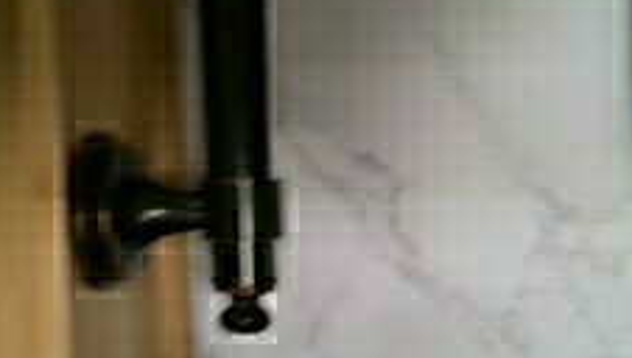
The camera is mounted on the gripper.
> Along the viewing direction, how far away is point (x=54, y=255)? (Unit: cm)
about 23.1 centimetres
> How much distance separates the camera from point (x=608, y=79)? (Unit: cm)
about 33.8 centimetres
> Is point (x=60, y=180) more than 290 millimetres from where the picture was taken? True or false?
false
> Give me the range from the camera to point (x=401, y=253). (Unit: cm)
about 35.1 centimetres
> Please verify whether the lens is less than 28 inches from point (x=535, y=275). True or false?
true
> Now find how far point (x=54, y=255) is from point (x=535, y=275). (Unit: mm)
about 194 millimetres
